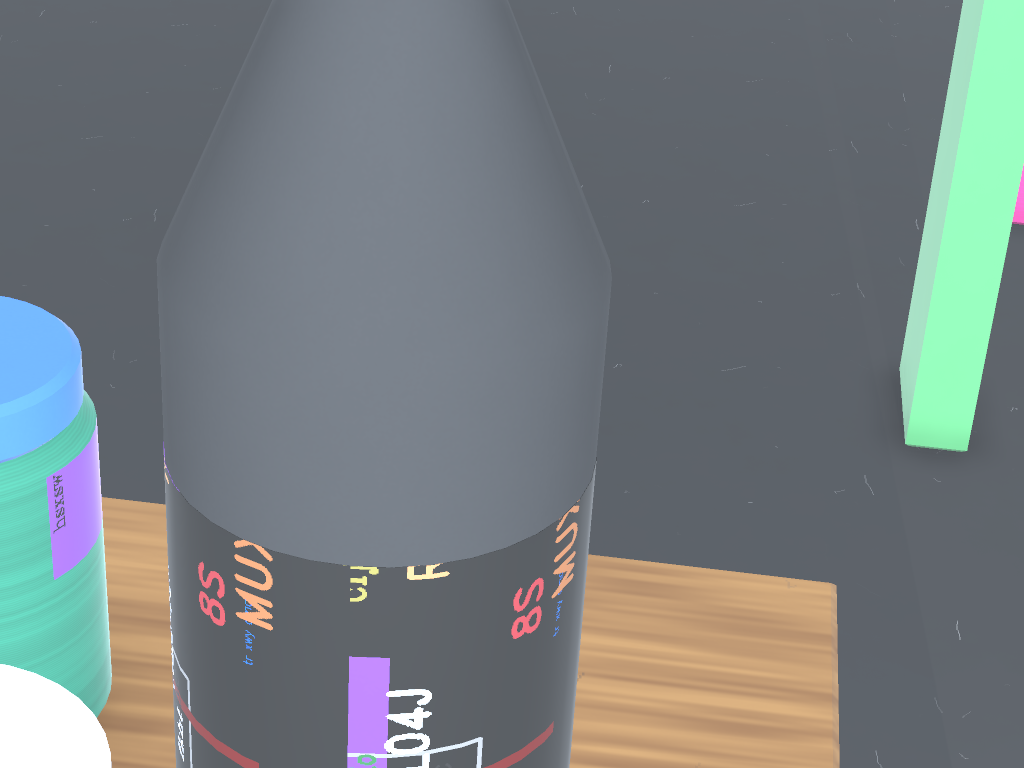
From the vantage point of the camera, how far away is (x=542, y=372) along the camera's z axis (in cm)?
32.1

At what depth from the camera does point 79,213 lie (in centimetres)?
213.9

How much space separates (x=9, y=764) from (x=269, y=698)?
0.184m

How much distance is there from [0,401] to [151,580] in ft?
0.432

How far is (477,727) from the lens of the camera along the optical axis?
13.79 inches

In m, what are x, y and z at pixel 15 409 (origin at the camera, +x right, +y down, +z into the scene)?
(-0.110, 0.006, 0.451)

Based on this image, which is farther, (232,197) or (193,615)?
(193,615)

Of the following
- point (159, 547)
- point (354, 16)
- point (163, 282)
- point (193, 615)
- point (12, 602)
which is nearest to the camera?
point (354, 16)

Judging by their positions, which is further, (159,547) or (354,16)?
(159,547)

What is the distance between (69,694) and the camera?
0.171 meters

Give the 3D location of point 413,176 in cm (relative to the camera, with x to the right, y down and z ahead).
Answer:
(-1.5, -3.1, 30.5)

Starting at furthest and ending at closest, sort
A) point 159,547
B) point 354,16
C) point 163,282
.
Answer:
point 159,547
point 163,282
point 354,16

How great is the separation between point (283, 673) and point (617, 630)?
0.233 metres

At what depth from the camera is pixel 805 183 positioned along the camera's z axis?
90.69 inches

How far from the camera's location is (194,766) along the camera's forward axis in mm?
370

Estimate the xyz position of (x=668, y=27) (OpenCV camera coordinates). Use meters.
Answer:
(0.209, -0.476, 2.714)

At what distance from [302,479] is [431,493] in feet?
0.067

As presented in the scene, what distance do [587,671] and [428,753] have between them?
0.202 m

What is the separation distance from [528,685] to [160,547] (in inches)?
9.98

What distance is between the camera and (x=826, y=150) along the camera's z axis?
2.387 m

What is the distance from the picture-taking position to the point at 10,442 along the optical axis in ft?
1.486

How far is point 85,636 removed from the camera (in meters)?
0.494

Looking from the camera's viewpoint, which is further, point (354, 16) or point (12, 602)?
point (12, 602)
